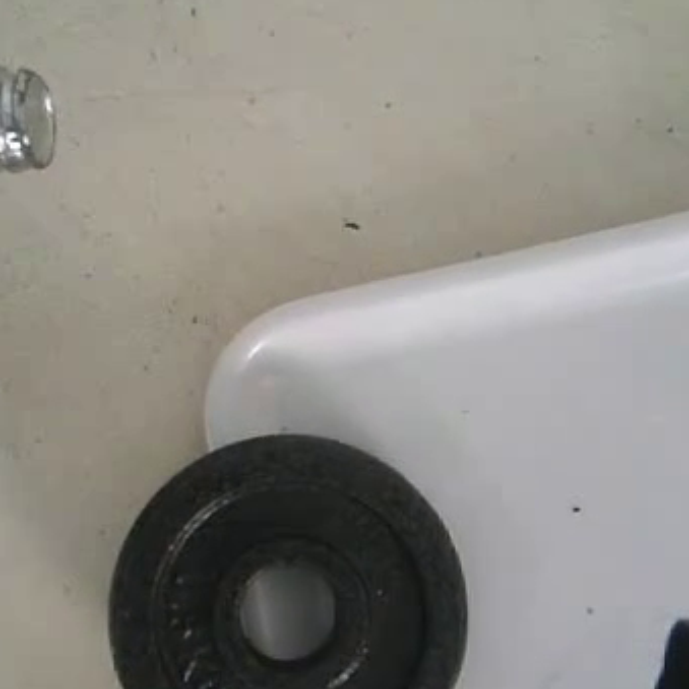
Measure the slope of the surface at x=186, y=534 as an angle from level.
roughly 8°
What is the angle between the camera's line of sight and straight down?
roughly 5°
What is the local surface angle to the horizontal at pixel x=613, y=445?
roughly 1°
